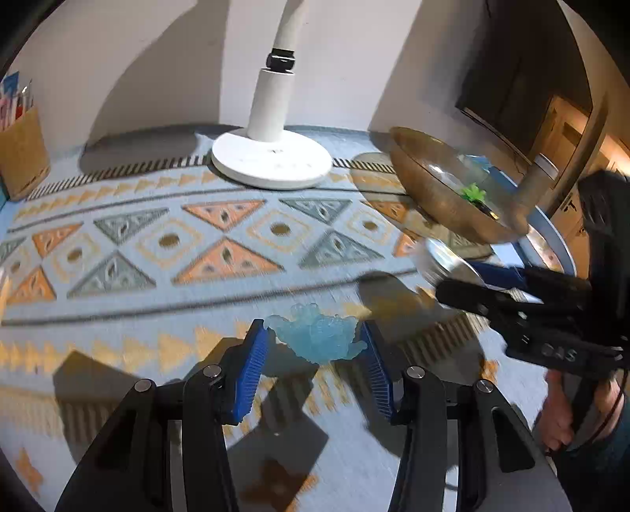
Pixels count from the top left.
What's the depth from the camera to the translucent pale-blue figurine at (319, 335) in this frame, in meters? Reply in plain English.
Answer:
Looking through the camera, the translucent pale-blue figurine at (319, 335) is about 0.114 m away.
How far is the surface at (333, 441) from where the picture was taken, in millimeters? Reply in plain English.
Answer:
In camera coordinates, the surface at (333, 441) has a depth of 114 mm.
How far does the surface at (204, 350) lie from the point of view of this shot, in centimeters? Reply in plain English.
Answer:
The z-distance from the camera to the surface at (204, 350) is 13.1 cm.
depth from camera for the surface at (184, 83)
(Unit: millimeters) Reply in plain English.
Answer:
The surface at (184, 83) lies at roughly 238 mm from the camera.
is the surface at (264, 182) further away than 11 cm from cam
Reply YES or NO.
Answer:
YES.
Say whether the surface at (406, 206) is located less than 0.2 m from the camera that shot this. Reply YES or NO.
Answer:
NO.
